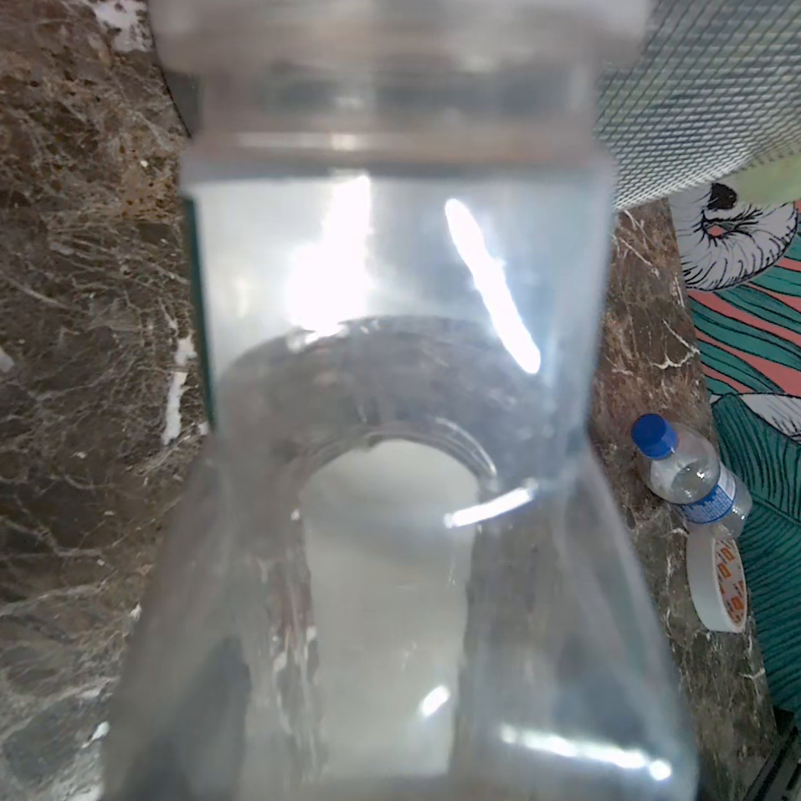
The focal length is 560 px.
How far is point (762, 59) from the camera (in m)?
0.15
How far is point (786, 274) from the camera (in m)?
0.73
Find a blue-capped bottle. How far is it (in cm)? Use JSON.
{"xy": [688, 478], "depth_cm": 46.5}
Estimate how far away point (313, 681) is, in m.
0.06
